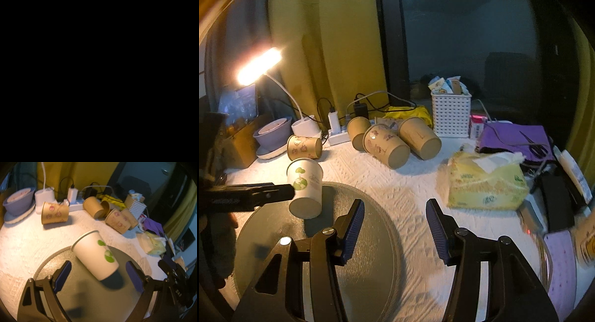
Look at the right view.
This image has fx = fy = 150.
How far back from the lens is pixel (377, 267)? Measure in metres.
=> It's roughly 0.143 m from the lens.
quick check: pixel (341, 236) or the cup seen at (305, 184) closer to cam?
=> Pixel (341, 236) is closer to the camera.
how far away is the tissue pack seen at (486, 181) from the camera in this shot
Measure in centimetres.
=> The camera is 16.9 cm from the tissue pack seen at (486, 181).
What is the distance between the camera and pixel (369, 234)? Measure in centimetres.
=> 18.2 cm or so.
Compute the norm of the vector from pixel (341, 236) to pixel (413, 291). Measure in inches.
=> It's about 4.5 in.
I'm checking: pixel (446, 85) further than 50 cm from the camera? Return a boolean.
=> false
